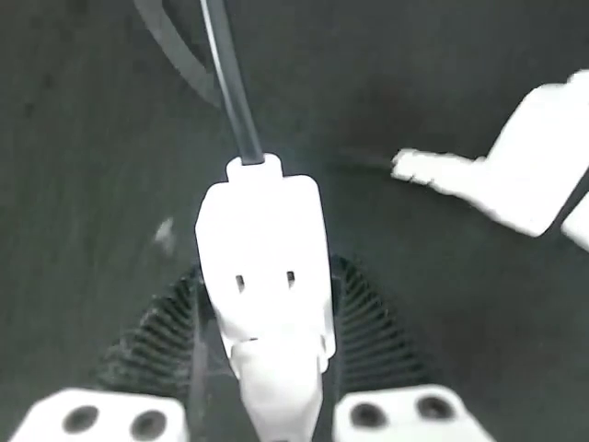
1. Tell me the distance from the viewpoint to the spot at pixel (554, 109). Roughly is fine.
Close to 16cm.
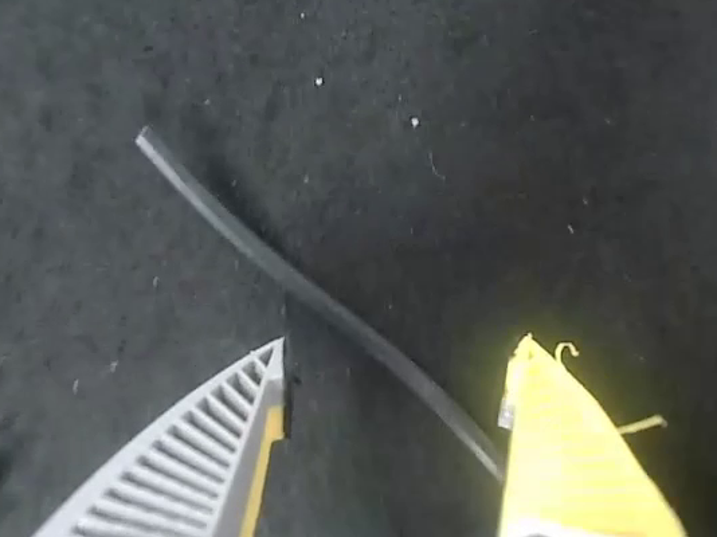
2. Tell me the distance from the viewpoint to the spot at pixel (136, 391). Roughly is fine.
Close to 15cm.
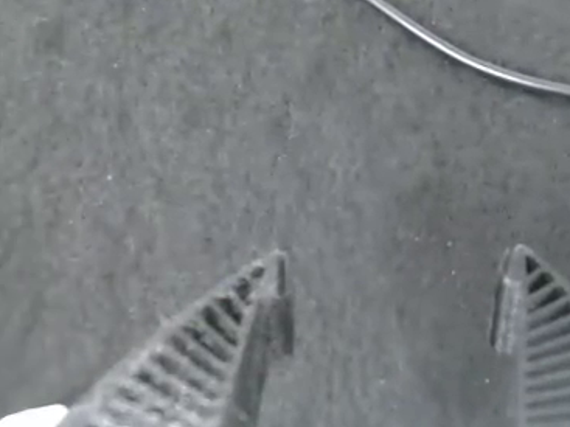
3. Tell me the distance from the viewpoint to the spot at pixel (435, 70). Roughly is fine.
Close to 16cm.
